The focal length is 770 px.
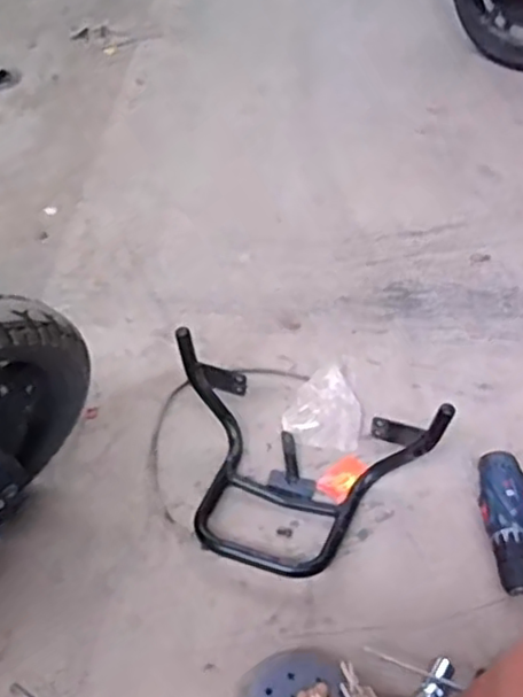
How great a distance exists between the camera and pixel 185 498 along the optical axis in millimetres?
946

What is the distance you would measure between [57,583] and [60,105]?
1063 mm

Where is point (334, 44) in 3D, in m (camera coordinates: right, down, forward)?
(0.162, -0.647, 1.793)

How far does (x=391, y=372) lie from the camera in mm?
1089

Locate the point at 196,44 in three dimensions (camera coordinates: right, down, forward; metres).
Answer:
(-0.137, -0.645, 1.805)

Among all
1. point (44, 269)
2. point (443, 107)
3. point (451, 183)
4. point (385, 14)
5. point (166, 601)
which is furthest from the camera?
point (385, 14)

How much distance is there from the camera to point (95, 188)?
4.707 ft

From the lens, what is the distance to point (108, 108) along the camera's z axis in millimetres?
1628

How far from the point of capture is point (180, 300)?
121.8 centimetres

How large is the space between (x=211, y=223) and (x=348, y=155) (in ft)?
1.057

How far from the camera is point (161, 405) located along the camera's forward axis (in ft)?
3.493

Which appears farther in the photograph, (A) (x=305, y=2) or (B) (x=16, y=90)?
(A) (x=305, y=2)

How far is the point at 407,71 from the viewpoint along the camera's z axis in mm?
1711

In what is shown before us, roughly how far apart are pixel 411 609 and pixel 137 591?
0.315 meters

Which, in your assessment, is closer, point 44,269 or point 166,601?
point 166,601

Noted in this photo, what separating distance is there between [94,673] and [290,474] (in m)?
0.335

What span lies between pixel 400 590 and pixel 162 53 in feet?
4.350

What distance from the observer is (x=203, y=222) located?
4.502 ft

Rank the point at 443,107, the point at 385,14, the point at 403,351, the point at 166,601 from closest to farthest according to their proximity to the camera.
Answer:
the point at 166,601 < the point at 403,351 < the point at 443,107 < the point at 385,14

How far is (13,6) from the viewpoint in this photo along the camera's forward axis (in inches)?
75.27

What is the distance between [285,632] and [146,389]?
0.414 metres

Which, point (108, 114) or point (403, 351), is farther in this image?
point (108, 114)

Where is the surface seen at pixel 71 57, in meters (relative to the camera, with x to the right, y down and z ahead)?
(-0.390, -0.589, 1.735)
